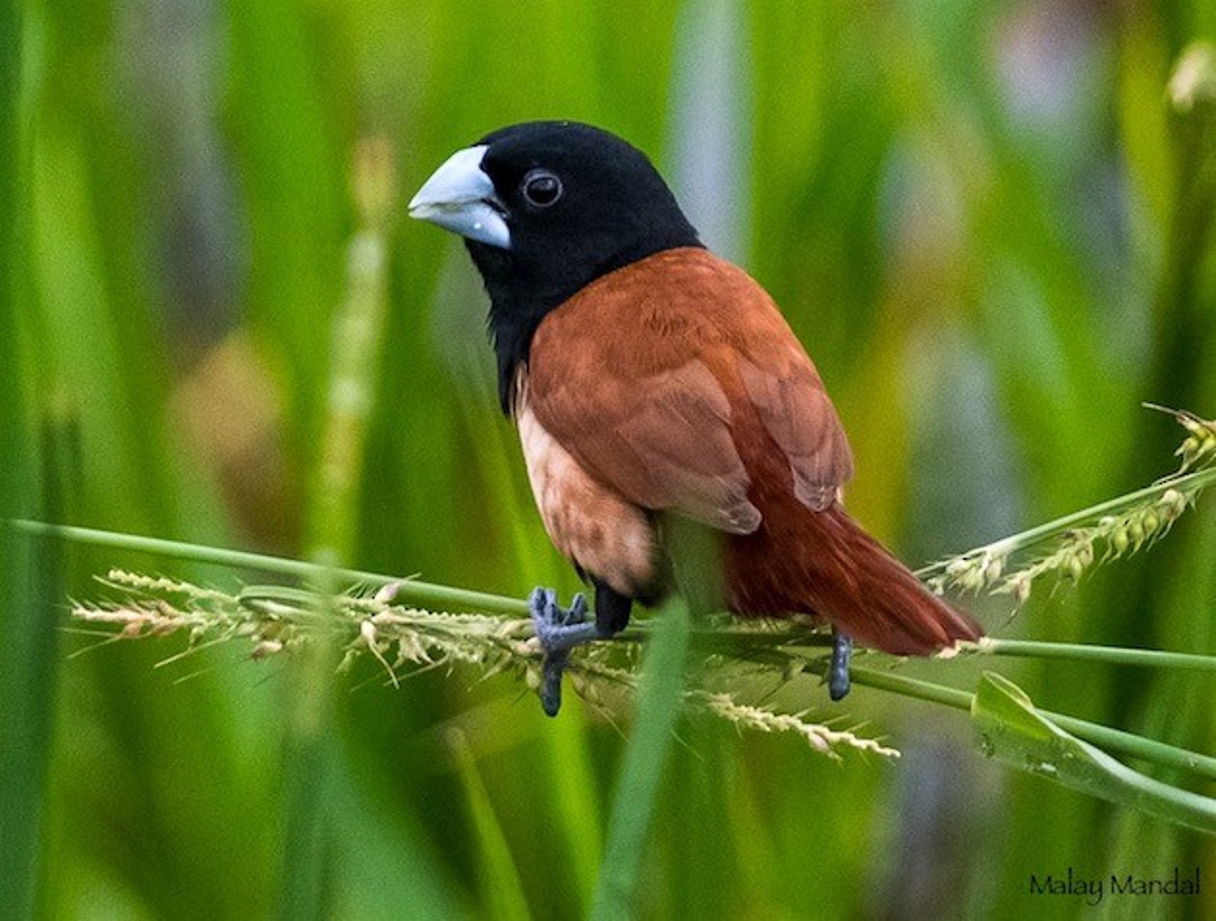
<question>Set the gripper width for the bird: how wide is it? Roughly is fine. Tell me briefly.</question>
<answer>Approximately 4 centimetres.</answer>
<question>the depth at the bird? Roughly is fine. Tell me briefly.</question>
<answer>43 centimetres.</answer>
